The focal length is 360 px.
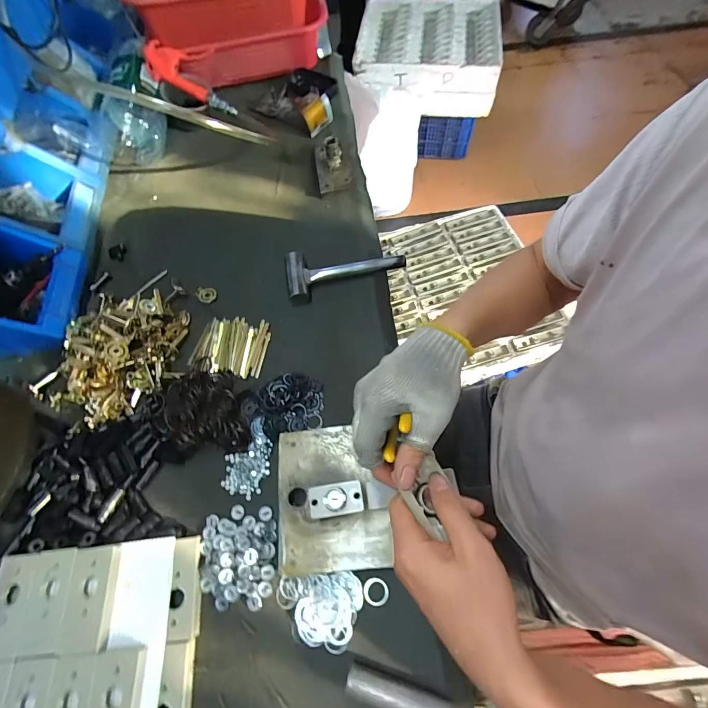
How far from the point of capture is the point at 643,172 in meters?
0.256

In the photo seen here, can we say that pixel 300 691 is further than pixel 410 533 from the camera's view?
Yes

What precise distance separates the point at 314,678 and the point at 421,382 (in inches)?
12.22

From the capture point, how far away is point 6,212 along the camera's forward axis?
56.0 centimetres

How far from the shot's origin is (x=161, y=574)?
15.38 inches

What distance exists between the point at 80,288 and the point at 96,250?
0.292 feet

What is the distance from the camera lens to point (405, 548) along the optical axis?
0.928 ft

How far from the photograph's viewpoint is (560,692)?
0.233m

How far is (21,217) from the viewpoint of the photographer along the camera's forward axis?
56.9cm

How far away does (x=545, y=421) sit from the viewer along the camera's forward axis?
413 mm

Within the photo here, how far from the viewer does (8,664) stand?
35.7cm

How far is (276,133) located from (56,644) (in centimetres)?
78.9

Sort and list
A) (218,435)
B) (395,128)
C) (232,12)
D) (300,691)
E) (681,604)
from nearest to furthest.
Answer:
(681,604) < (300,691) < (218,435) < (232,12) < (395,128)

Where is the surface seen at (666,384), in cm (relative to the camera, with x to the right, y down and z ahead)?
(20.9, 2.0, 24.1)

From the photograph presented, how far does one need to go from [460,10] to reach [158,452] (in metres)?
2.127

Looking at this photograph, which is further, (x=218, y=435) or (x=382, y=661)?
(x=218, y=435)

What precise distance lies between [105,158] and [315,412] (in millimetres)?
652

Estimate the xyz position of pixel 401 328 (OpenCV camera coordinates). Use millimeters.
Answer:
(126, -67, 950)

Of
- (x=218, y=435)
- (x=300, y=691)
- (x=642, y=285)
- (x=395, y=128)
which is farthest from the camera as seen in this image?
(x=395, y=128)

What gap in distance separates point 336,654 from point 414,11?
228.1 centimetres

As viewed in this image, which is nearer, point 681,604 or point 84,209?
point 681,604

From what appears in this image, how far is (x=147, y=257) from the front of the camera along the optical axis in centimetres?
59.7

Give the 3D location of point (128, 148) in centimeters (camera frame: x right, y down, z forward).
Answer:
(-42.0, -38.2, 67.3)
